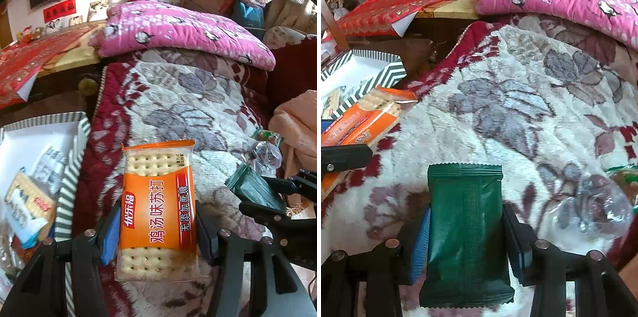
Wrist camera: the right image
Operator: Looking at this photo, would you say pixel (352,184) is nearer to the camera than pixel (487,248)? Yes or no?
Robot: no
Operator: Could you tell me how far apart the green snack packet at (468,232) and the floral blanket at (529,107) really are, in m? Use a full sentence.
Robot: The segment joining the green snack packet at (468,232) and the floral blanket at (529,107) has a length of 0.181 m.
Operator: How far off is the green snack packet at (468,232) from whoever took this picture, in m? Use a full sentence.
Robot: From the look of it, the green snack packet at (468,232) is 0.108 m from the camera.
